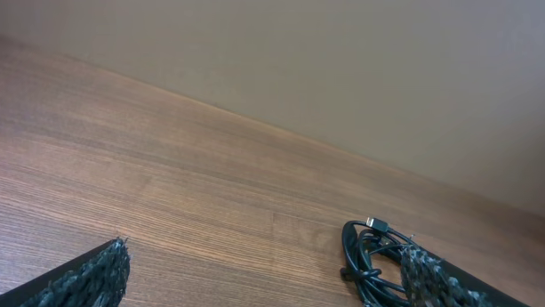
### depth from camera for point <114, 156>
A: 20.4 centimeters
B: 65.5 centimeters
C: 36.6 centimeters
C

### Quick one: depth of point <404, 238>?
A: 23.2 centimeters
B: 38.5 centimeters
B

### Identify whichever of point <168, 102> and point <247, 234> lies farther from the camera.
A: point <168, 102>
B: point <247, 234>
A

### From the camera's point of view, which is nearer: point <36, 27> or point <87, 126>?
A: point <87, 126>
B: point <36, 27>
A

### Between point <36, 27> and point <257, 289>, how far is it?
A: 60.4 centimeters
B: 31.0 centimeters
A

### need distance point <114, 156> to point <247, 234>
A: 19.8 centimeters
B: 9.4 centimeters
A

### Estimate how far from the lens point <257, 289> is.
A: 28.1 centimeters
B: 19.3 centimeters
A

